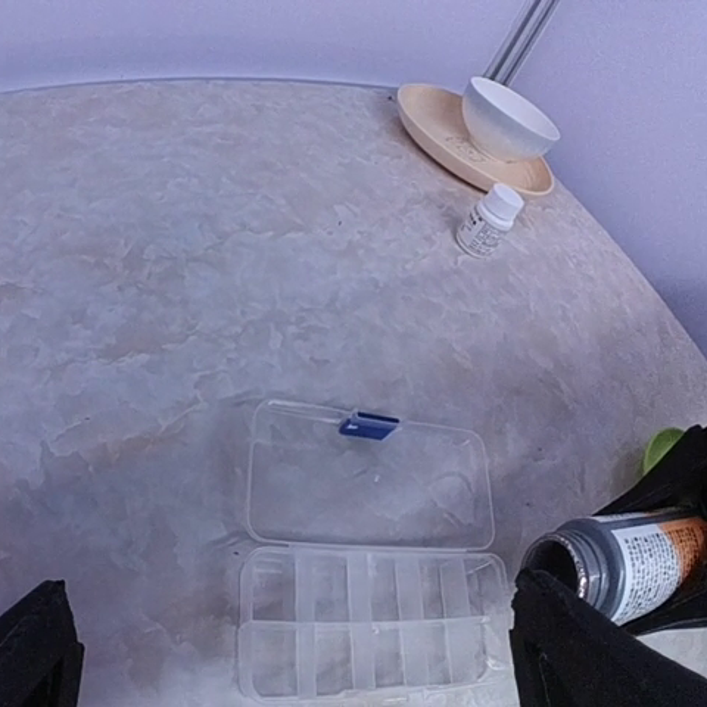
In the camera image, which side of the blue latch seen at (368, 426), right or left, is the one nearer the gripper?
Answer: left
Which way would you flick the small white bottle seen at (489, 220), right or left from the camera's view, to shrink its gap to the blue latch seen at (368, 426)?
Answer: left
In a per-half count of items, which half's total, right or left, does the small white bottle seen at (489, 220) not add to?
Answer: left
